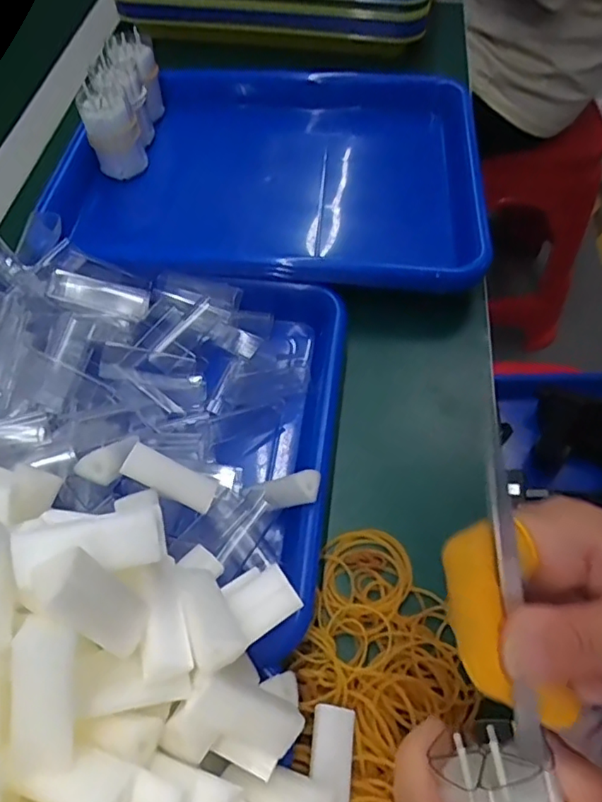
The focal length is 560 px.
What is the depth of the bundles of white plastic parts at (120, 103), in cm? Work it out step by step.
Endpoints: (105, 41), (143, 171)
Real size ≈ 11.4 cm
Apparent size = √((143 - 105)² + (171 - 41)²) = 135 px
Distance from the camera = focal length · real size / apparent size = 560 · 11.4 / 135 = 47.3 cm
